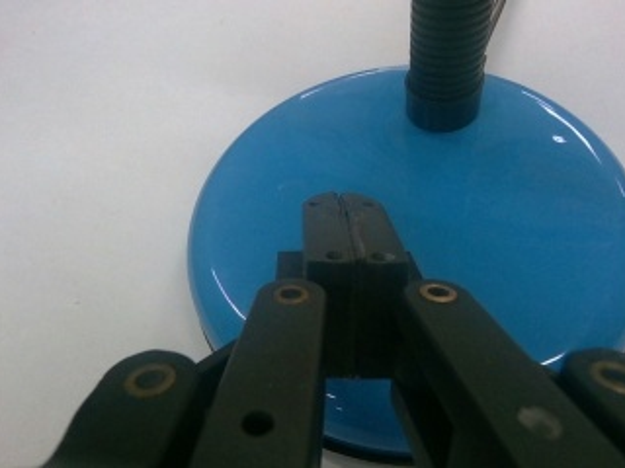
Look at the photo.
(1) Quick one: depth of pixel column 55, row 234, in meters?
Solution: Approximately 0.178 meters.
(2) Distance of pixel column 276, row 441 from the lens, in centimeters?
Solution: 4.5 centimeters or so.
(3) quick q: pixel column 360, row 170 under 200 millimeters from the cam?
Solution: Yes.
